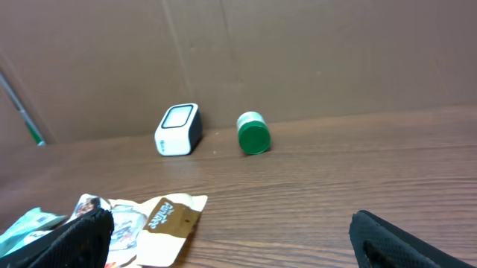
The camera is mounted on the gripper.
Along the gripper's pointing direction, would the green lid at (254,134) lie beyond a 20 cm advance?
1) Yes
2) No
1) Yes
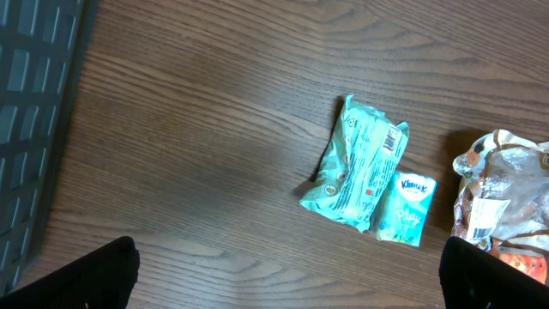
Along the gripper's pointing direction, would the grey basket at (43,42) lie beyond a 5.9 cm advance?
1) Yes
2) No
1) Yes
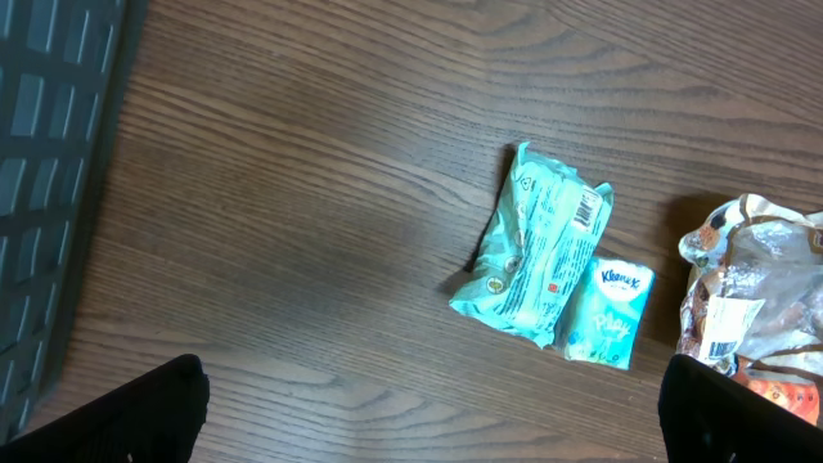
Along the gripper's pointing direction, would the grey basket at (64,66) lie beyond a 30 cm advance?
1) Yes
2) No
2) No
